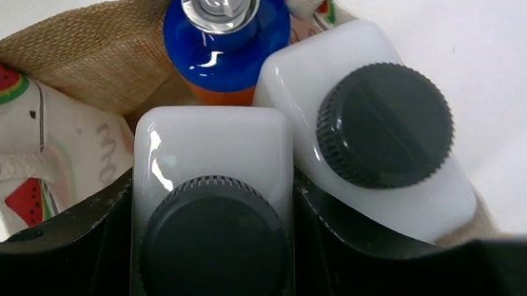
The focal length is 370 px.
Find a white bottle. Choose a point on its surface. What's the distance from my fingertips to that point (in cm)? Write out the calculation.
Where the fingertips would meet: pixel (215, 162), depth ≈ 14.9 cm
White bottle: pixel (371, 120), depth ≈ 9.9 cm
Forward = object depth − fingertip depth = 9.9 − 14.9 = -5.0 cm
Right of the fingertips ≈ 4.3 cm
Down from the fingertips ≈ -1.8 cm
Distance = √(forward² + right² + down²) = √((-5.0)² + 4.3² + (-1.8)²) = 6.8 cm
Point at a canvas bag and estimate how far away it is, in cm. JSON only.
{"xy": [98, 53], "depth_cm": 16.9}
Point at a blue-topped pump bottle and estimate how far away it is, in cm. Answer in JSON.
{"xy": [227, 17], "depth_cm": 12.4}
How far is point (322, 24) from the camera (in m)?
0.147
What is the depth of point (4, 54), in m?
0.146
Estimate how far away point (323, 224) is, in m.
0.083
